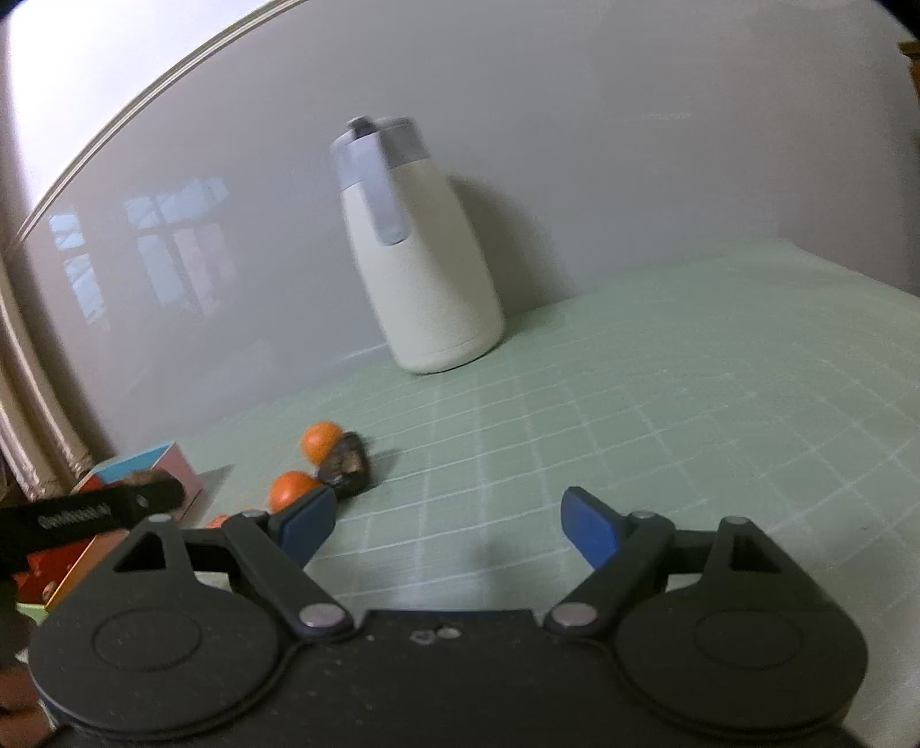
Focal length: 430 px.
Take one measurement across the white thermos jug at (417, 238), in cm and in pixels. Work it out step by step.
Physical size ≈ 12.2 cm
Endpoints: (355, 262), (467, 219)
Size in pixels = √((467 - 355)² + (262 - 219)²) = 120 px
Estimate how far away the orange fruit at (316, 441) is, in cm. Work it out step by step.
Physical size ≈ 3.5 cm
Endpoints: (305, 456), (332, 422)
Size in pixels = √((332 - 305)² + (456 - 422)²) = 43 px
Depth = focal length · physical size / size in pixels = 430 · 3.5 / 43 = 35.0 cm
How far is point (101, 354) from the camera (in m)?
0.606
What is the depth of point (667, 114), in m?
0.410
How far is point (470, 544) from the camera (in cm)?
21.5
